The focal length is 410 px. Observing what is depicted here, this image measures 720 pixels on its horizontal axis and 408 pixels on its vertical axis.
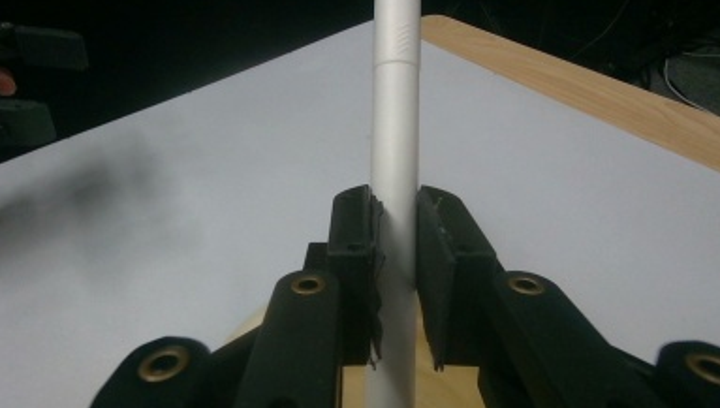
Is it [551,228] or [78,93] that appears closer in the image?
[551,228]

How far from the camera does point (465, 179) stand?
0.296 meters

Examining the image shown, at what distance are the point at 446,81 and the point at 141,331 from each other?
327 millimetres

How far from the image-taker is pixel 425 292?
0.090m

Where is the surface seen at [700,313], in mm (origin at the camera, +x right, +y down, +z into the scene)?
(172, 55, 209)

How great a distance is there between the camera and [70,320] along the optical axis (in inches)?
9.75

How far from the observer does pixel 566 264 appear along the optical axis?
0.238 m

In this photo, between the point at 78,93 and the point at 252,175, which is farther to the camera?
the point at 78,93

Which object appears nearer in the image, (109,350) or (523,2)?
(109,350)

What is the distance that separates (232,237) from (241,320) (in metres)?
0.068

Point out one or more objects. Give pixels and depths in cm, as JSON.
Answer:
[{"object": "white pen", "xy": [395, 117], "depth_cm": 9.7}]

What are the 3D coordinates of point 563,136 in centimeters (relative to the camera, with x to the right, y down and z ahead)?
(15.7, -5.3, 31.8)

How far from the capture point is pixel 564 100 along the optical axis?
38.5cm

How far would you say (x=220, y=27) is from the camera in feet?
1.672

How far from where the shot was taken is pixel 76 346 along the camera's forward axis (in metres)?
0.234

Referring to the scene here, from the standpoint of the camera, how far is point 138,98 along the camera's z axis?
1.562 ft

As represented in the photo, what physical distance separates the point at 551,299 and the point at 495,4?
162.1cm

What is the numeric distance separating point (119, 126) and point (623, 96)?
488 mm
